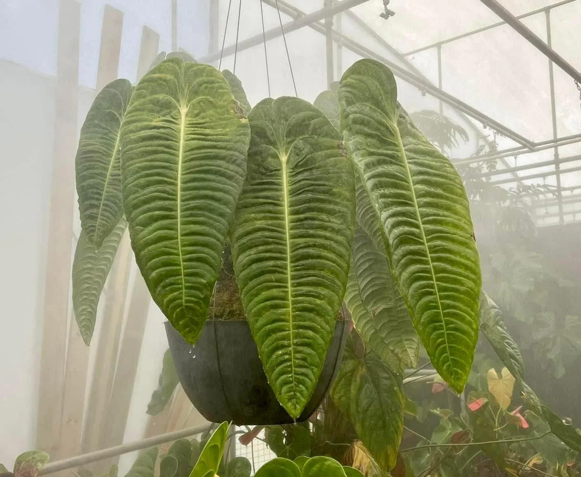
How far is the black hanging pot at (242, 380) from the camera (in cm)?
62.5
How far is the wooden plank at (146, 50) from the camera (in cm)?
164.1
